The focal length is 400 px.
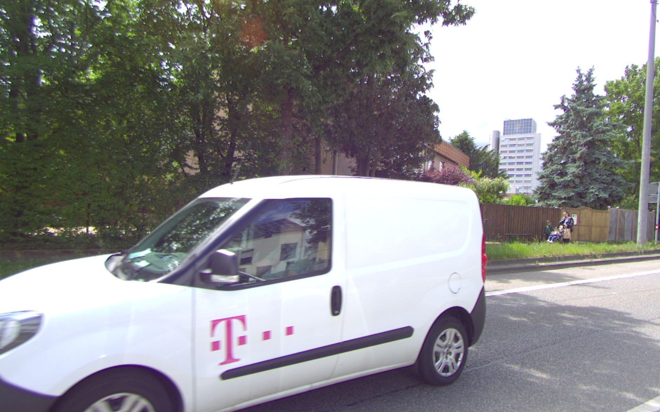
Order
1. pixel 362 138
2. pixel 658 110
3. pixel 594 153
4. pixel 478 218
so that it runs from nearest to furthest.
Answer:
pixel 478 218 < pixel 362 138 < pixel 594 153 < pixel 658 110

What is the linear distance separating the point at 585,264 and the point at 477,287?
38.7 ft

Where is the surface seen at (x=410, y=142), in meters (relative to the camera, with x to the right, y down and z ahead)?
(2.68, -2.06, 13.87)

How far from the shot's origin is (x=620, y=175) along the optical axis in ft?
92.1

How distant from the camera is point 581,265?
1308 centimetres

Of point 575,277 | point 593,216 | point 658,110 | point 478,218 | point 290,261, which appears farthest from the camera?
point 658,110

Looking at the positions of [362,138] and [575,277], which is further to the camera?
[362,138]

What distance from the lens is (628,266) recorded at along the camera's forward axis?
1322 centimetres

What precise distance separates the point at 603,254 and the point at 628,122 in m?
18.6

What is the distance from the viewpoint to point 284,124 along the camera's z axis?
8.73m

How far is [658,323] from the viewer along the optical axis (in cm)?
620

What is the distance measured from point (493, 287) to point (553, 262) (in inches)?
419

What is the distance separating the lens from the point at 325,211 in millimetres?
3137

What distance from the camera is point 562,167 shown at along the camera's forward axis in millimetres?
27041

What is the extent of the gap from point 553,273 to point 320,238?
9.93 m

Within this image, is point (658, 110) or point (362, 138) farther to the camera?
point (658, 110)

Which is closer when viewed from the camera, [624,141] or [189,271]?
[189,271]

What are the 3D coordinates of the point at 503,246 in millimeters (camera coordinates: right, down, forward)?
(1742, 391, 4170)

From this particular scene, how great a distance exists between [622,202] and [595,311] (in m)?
22.5

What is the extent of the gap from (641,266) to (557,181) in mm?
16735

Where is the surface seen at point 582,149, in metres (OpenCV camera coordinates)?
(16.13, -3.44, 26.86)

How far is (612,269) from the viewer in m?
12.4

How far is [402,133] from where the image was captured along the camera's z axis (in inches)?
557
